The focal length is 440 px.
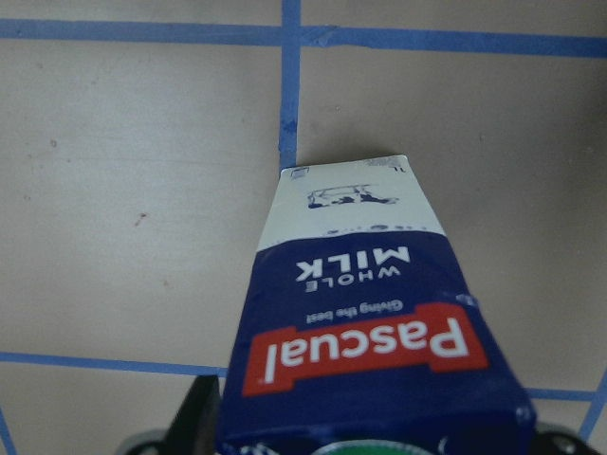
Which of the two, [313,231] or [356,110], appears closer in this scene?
[313,231]

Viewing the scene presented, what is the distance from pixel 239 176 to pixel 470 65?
0.14 meters

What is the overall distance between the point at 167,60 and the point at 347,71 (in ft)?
0.33

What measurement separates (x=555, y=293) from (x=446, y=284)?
215mm

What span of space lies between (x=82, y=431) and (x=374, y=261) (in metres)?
0.36

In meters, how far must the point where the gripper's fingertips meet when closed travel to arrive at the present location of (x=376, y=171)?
0.12

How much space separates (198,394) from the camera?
0.407ft

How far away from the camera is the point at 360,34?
231mm

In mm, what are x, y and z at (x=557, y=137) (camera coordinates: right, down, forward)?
(141, -49, 248)

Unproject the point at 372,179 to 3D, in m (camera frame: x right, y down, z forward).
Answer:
(0.032, -0.023, 0.224)

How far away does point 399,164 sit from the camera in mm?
243

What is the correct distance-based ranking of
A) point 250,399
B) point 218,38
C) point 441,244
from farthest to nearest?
point 218,38 > point 441,244 > point 250,399

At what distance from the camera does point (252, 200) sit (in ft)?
0.91

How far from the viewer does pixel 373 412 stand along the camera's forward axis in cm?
9.4

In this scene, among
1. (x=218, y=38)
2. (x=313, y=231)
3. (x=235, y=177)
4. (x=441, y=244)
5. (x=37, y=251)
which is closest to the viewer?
(x=441, y=244)

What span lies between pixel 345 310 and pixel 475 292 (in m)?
0.20

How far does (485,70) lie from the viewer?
235 mm

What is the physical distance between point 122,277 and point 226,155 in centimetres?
12.0

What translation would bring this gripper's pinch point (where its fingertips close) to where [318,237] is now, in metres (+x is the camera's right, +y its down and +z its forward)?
(-0.007, -0.055, 0.008)

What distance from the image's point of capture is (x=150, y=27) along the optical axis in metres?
0.23

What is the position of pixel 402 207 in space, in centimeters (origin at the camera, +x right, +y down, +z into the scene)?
(3.9, -0.7, 18.3)

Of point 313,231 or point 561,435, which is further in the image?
point 313,231

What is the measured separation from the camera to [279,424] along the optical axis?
95 mm

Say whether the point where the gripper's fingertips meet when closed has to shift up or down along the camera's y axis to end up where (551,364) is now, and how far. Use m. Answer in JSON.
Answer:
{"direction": "down", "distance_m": 0.042}

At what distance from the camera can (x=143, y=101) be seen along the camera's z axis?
253 millimetres

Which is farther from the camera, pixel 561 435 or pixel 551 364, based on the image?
pixel 551 364

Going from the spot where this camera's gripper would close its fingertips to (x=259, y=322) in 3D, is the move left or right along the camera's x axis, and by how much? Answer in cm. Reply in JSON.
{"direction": "left", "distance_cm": 2.5}
